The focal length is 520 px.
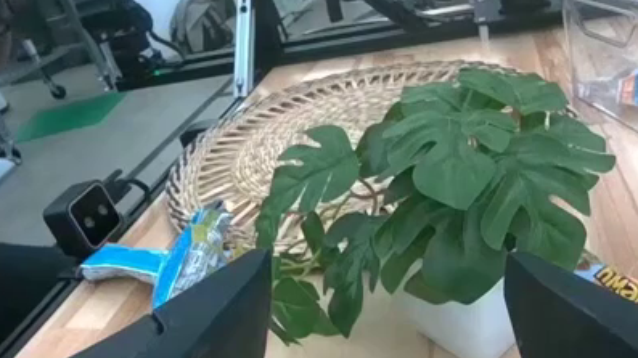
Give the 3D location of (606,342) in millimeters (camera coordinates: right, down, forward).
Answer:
(40, 23, 70)

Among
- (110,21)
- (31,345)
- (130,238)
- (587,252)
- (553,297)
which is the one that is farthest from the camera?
(110,21)

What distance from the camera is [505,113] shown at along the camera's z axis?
0.680 feet

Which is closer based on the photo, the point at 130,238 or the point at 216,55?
the point at 130,238

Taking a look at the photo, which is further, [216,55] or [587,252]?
[216,55]

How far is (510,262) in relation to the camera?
0.337 feet

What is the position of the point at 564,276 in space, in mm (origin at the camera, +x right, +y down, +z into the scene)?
(43, 17, 89)

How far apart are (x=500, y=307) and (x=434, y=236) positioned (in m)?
0.080

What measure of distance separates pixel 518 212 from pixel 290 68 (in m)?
0.629

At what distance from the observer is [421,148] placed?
0.650 ft

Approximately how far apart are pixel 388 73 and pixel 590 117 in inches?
10.19

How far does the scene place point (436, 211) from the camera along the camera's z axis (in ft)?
0.627

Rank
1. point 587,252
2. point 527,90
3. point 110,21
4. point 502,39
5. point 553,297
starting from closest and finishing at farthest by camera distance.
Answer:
point 553,297
point 527,90
point 587,252
point 502,39
point 110,21

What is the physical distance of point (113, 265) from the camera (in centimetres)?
38.8

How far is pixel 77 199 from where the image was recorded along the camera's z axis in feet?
1.406

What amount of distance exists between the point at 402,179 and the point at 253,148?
36.0 cm

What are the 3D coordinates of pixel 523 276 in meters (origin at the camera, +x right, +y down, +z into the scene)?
(0.038, 0.018, 0.096)

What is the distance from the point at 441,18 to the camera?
74.0 cm

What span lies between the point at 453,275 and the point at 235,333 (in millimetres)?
124

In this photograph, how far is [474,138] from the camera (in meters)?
0.196

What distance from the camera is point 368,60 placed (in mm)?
724

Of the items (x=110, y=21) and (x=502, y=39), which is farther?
(x=110, y=21)

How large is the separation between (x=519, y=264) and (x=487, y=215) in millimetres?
87
